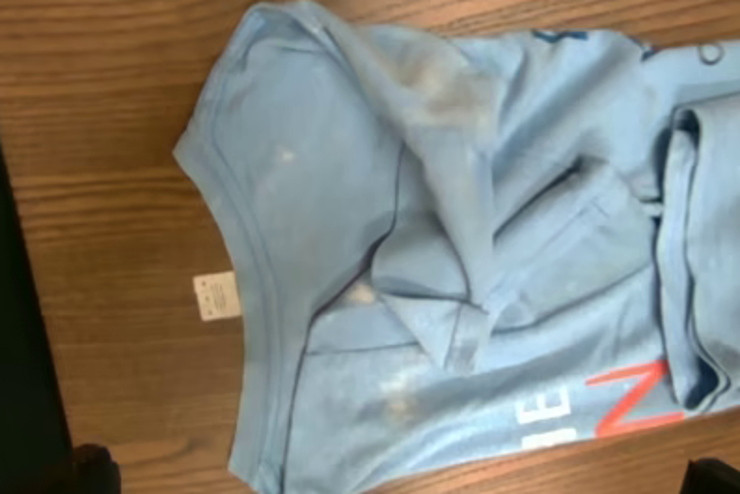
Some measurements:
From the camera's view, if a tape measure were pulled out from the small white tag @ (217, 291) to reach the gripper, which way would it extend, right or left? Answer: right
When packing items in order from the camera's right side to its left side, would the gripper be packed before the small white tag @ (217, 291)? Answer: yes
